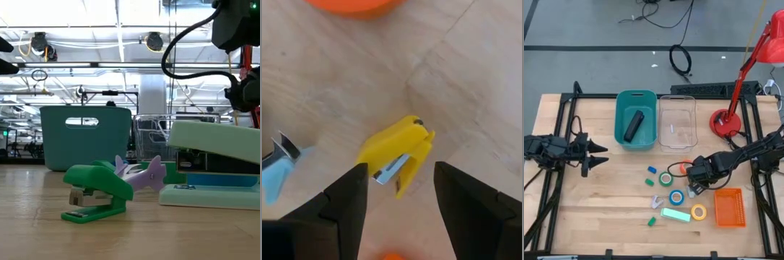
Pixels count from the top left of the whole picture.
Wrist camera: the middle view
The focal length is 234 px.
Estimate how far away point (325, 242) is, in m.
0.048
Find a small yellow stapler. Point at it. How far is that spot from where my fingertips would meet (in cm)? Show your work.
Where the fingertips would meet: pixel (400, 170), depth ≈ 10.9 cm
Small yellow stapler: pixel (396, 156), depth ≈ 11.1 cm
Forward = object depth - fingertip depth = 11.1 - 10.9 = 0.2 cm
Right of the fingertips ≈ -0.2 cm
Down from the fingertips ≈ -0.6 cm
Distance = √(forward² + right² + down²) = √(0.2² + (-0.2)² + (-0.6)²) = 0.7 cm
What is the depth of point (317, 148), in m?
0.129
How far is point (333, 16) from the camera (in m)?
0.107
